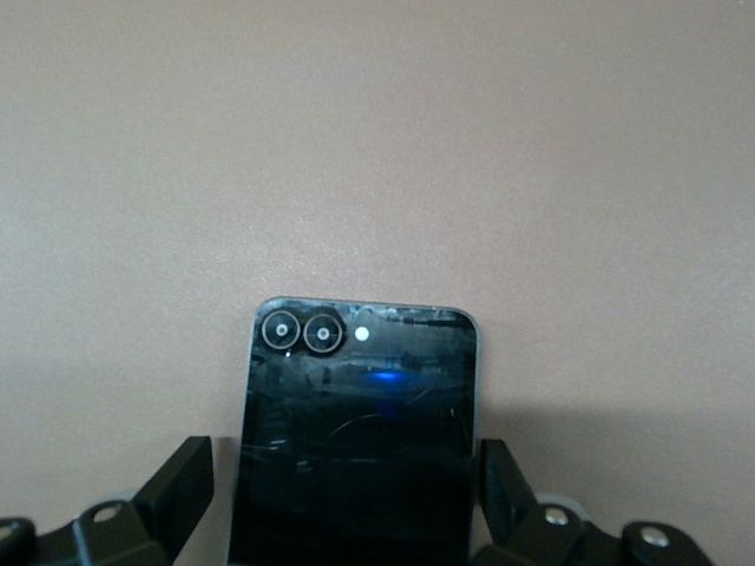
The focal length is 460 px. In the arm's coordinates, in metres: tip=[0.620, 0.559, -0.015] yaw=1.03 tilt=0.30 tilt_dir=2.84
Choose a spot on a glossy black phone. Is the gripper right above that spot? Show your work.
Glossy black phone: at (358, 460)
Going straight down, the gripper lands at: (350, 450)
Gap right in the image: about 0.005 m
Gap up in the image: about 0.001 m
Image right, in the arm's axes = (cos(yaw), sin(yaw)) = (cos(1.03), sin(1.03)) = (0.515, 0.857)
Image up, in the arm's axes = (-sin(yaw), cos(yaw)) = (-0.857, 0.515)
Move = gap right * image right + gap up * image up = 0.005 * (0.515, 0.857) + 0.001 * (-0.857, 0.515) = (0.002, 0.005) m
Target = tip + move = (0.620, 0.559) + (0.002, 0.005) = (0.622, 0.564) m
Length of the move = sqrt(0.002^2 + 0.005^2) = 0.005 m
Lined up (within 0.02 m)? 0.005 < 0.02, so yes
